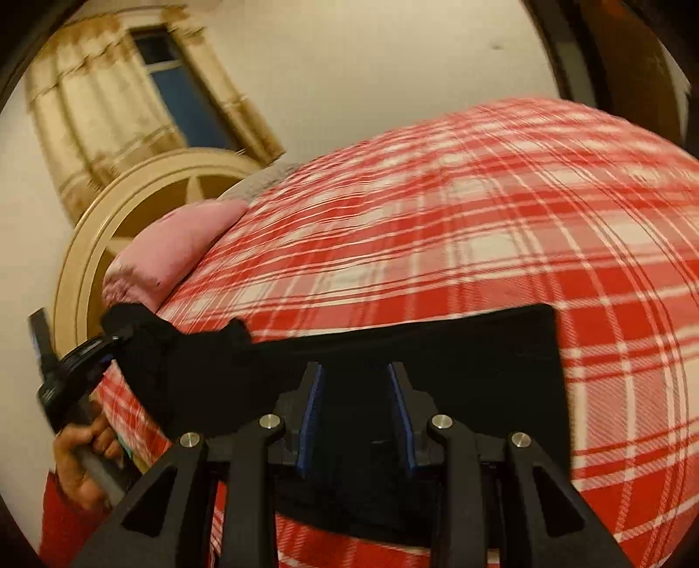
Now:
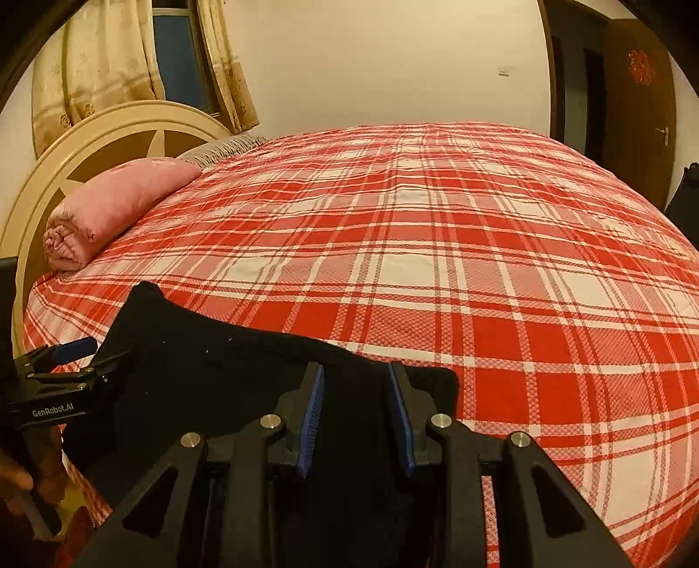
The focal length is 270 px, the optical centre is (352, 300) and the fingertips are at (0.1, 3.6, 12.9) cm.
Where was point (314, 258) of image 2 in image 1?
[408, 256]
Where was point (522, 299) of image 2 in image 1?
[586, 252]
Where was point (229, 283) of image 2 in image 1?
[335, 293]
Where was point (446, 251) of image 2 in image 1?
[517, 227]
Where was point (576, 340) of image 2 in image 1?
[634, 274]
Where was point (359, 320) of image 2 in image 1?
[470, 294]
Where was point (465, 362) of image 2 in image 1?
[561, 306]
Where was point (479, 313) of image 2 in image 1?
[559, 269]
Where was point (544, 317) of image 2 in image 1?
[607, 262]
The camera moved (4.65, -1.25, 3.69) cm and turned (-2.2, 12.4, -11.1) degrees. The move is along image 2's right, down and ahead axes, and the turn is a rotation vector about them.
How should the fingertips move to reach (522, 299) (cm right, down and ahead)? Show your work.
Same point in image 1: (586, 252)
Lens distortion: too large to triangulate
Estimated depth ≈ 17.5 cm
Right of the camera ≈ 12.9 cm
Down from the camera ≈ 0.0 cm
Offset = (right, down, depth) - fingertips = (12.9, 0.0, 17.5) - (0.1, 3.6, 12.9) = (12.8, -3.6, 4.6) cm
Is that point where the fingertips would close? no
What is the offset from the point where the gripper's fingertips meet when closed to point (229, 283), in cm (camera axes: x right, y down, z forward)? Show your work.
Same point in image 1: (335, 293)
Lens distortion: too large to triangulate
Estimated depth ≈ 26.0 cm
Right of the camera ≈ -12.8 cm
Down from the camera ≈ -1.7 cm
Offset = (right, down, depth) - fingertips = (-12.8, -1.7, 26.0) - (0.1, 3.6, 12.9) = (-12.9, -5.3, 13.1) cm
Is that point where the fingertips would close? no
